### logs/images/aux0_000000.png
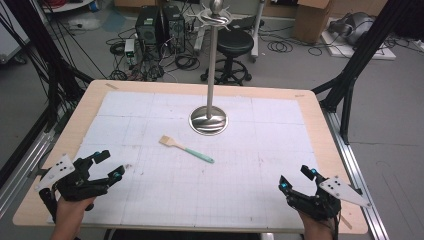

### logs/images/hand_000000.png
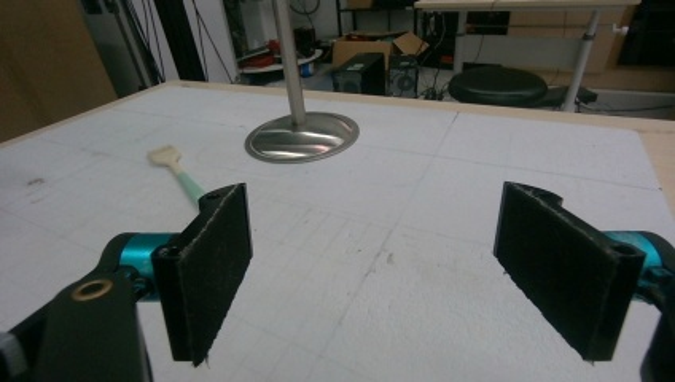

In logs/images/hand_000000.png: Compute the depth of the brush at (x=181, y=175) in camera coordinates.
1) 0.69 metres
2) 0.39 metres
2
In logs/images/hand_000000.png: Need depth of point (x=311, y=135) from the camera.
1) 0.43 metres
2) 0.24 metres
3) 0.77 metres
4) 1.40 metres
1
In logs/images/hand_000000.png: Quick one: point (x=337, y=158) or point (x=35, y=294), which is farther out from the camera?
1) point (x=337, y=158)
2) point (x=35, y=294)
1
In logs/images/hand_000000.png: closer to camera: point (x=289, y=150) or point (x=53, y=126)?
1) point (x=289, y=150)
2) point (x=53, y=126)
1
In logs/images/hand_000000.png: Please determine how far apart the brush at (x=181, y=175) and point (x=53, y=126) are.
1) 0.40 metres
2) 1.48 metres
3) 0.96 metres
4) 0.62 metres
1
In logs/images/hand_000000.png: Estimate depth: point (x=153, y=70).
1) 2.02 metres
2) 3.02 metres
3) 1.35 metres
3
